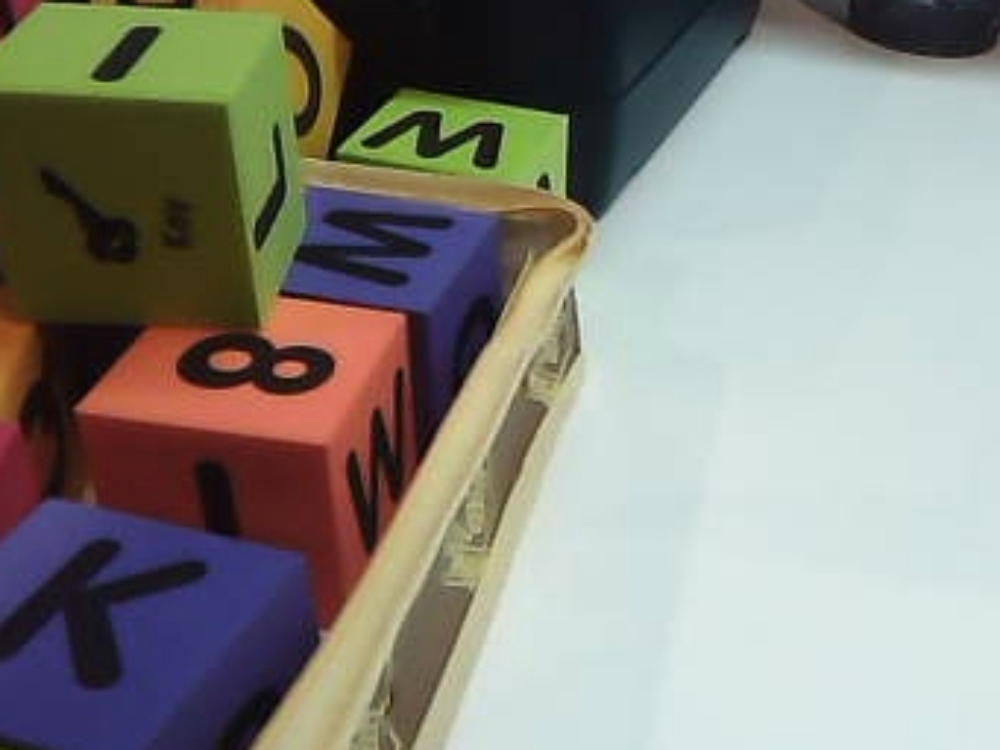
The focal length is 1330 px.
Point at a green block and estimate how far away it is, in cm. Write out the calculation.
Location: (133, 162)
Opposite edges: (126, 326), (133, 7)
Size in pixels = √((133 - 126)² + (326 - 7)²) = 319 px
Real size ≈ 6.9 cm
Distance = focal length × real size / size in pixels = 1330 × 6.9 / 319 = 28.8 cm
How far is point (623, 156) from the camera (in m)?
0.458
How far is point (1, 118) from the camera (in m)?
0.258
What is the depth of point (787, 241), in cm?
46.1
